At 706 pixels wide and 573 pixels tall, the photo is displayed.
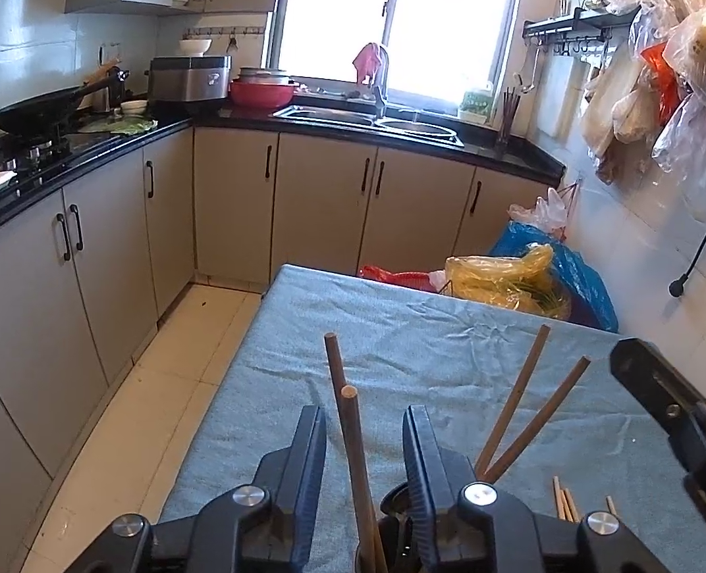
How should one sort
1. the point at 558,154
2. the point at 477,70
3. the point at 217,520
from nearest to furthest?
the point at 217,520, the point at 558,154, the point at 477,70

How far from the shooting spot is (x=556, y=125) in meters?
1.377

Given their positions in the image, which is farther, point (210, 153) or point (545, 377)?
point (210, 153)

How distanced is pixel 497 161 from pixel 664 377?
142.5cm

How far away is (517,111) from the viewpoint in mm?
1709

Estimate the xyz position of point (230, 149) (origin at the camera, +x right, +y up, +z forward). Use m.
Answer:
(-0.476, 0.538, 1.467)

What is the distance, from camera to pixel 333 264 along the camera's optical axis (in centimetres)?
169.6

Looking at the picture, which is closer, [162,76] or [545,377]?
[545,377]

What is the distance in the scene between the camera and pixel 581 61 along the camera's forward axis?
117.8 centimetres

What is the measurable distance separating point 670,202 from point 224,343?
1.525m

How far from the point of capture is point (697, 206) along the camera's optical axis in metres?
0.575

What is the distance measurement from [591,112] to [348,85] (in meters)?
1.252

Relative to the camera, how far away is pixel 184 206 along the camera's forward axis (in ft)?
4.981

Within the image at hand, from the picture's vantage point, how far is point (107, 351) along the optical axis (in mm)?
1116

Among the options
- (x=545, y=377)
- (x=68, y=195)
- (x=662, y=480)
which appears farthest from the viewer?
(x=68, y=195)

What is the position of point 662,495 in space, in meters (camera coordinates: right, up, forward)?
(0.377, -0.247, 0.333)

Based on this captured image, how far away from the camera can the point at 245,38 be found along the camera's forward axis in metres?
1.696

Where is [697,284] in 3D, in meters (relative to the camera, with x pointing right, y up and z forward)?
(0.713, 0.019, 0.614)

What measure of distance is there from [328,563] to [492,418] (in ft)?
0.823

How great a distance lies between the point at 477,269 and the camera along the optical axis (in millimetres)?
937

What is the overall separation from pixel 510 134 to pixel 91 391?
2.054m

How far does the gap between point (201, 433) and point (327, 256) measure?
1352mm

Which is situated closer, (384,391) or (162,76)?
(384,391)
